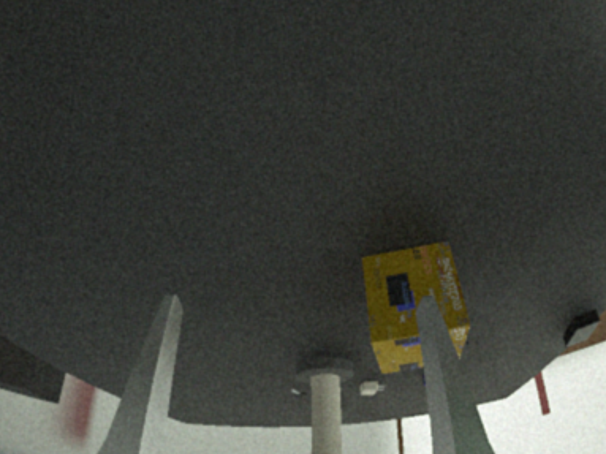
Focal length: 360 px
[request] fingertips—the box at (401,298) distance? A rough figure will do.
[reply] Roughly 16 centimetres.
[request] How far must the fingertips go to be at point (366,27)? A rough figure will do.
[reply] About 13 centimetres from point (366,27).
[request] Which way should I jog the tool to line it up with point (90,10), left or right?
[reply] Going by the photo, left.
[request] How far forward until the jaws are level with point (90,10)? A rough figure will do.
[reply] 11 centimetres more.
